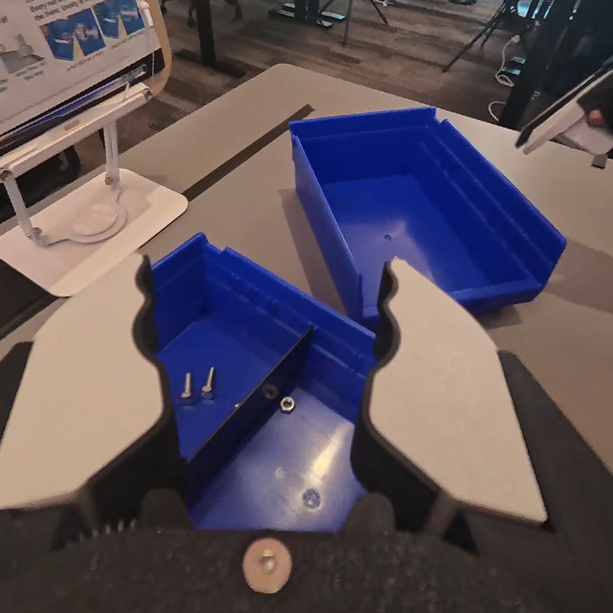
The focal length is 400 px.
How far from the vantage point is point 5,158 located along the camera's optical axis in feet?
1.14

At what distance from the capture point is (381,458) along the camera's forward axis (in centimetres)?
7.3

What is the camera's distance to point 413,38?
2.92 meters

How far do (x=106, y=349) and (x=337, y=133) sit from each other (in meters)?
0.54

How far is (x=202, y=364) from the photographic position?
41.4 centimetres

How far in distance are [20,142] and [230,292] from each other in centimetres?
24.7

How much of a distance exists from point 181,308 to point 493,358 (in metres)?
0.37

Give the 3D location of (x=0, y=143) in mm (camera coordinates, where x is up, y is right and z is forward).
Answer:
(151, -282, 340)

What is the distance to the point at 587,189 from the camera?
2.111 feet

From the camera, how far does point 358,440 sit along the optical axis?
0.263 feet

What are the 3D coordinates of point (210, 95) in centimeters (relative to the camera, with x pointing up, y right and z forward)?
(125.6, -57.0, 227.8)

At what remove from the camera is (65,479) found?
60 millimetres

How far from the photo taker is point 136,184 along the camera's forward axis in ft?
1.91

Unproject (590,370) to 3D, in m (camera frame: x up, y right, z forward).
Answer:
(-0.063, 0.288, 0.447)

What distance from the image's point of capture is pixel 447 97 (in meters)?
2.38

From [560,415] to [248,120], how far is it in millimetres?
750
